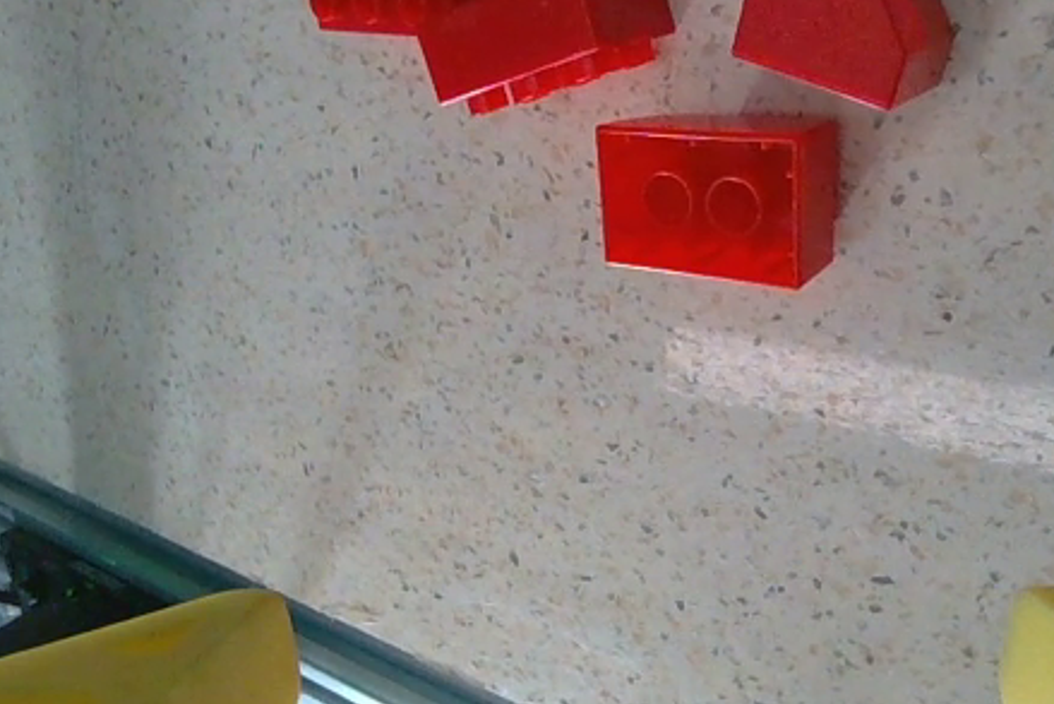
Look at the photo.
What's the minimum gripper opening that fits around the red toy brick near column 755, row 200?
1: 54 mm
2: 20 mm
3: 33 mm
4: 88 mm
3
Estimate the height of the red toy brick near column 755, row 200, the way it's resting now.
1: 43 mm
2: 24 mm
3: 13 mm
2
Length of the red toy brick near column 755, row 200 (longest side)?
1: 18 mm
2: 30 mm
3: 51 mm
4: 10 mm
3
